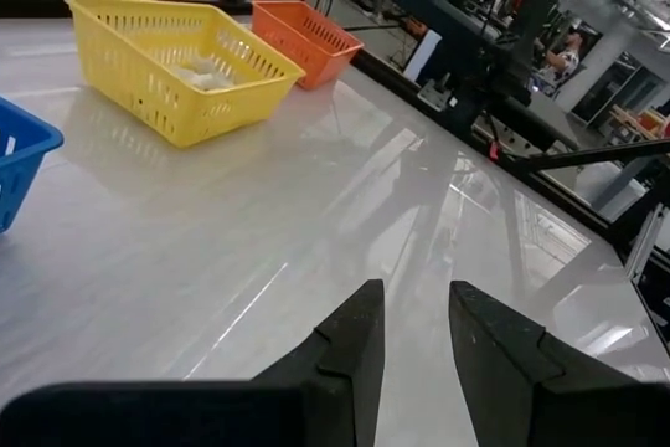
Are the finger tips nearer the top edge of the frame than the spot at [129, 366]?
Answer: yes
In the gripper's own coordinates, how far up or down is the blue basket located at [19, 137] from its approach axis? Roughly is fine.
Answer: 0.03 meters up
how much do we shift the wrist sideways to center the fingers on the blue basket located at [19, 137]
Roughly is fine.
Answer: 0.17 meters to the left
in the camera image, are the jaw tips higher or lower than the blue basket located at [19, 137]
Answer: lower
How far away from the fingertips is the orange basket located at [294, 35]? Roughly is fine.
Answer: 0.44 meters
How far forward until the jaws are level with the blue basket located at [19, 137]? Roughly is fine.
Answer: 0.08 meters
